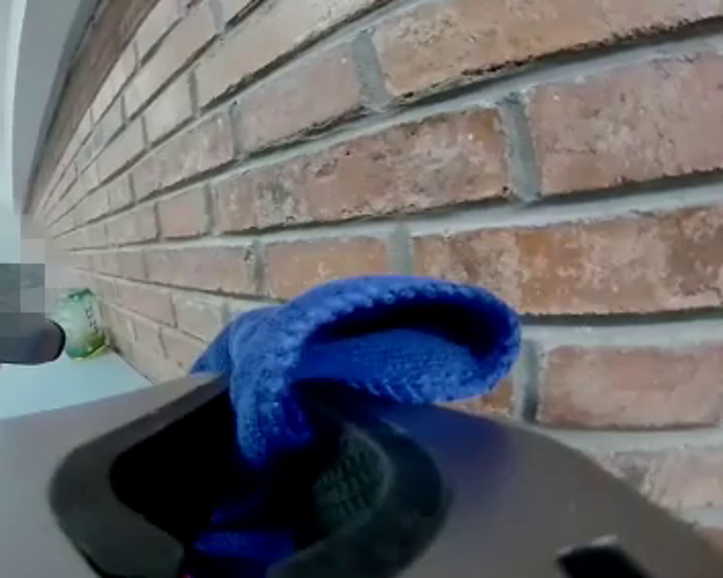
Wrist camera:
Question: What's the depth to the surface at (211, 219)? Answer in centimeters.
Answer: about 26.2 cm

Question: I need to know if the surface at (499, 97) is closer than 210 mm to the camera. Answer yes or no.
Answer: yes

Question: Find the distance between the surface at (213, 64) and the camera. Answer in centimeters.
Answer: about 20.2 cm

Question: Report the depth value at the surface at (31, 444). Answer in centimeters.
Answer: about 3.8 cm

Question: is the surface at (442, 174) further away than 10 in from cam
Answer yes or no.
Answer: no

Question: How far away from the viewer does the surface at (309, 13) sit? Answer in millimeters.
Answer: about 154 mm

